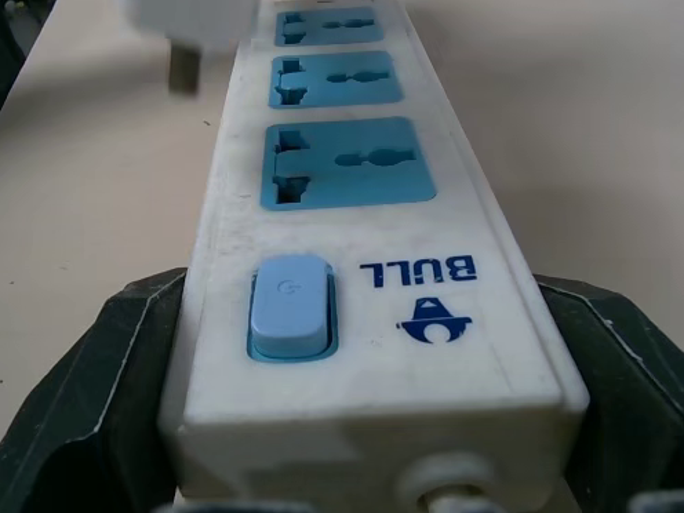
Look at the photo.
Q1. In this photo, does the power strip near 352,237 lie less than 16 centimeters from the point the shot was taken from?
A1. Yes

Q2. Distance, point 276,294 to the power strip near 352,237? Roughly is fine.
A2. About 2 centimeters.

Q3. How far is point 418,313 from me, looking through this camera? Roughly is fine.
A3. Estimated at 7 centimeters.

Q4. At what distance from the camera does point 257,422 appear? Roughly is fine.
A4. It's roughly 6 centimeters from the lens.

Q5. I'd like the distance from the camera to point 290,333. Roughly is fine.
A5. It's 7 centimeters away.

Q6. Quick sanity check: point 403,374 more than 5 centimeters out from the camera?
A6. Yes

